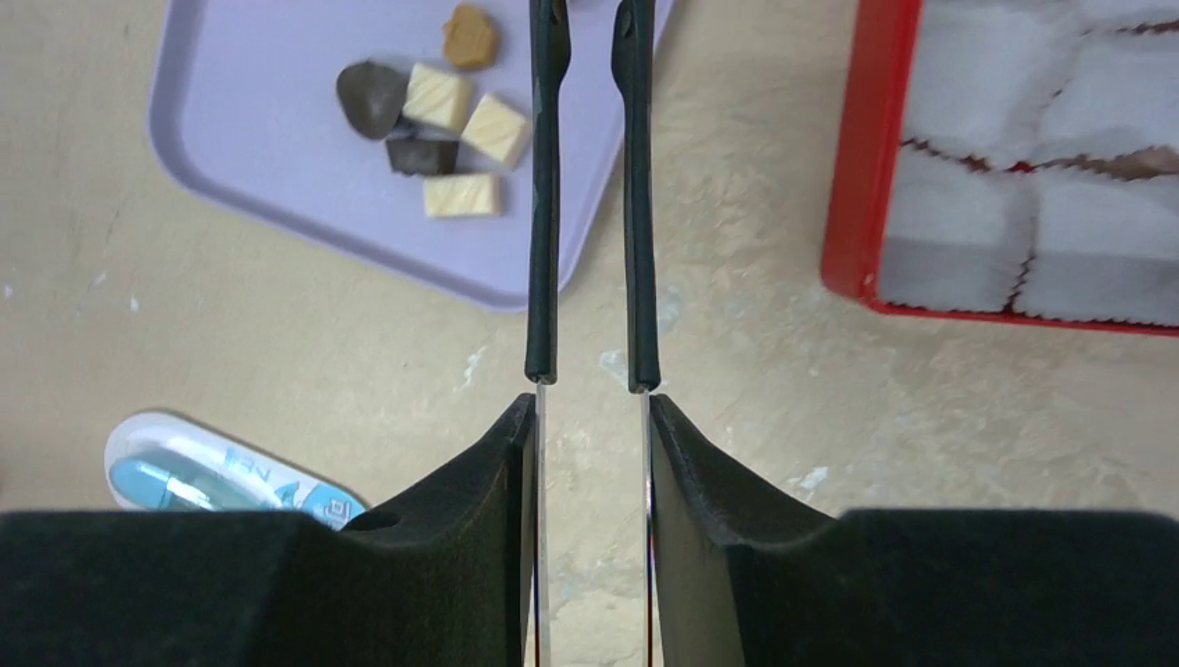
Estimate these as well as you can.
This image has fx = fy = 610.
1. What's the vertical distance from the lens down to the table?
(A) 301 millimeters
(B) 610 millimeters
(A)
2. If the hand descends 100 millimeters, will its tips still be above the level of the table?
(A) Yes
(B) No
(A)
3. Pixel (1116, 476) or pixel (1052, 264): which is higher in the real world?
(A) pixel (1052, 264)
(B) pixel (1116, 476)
(A)
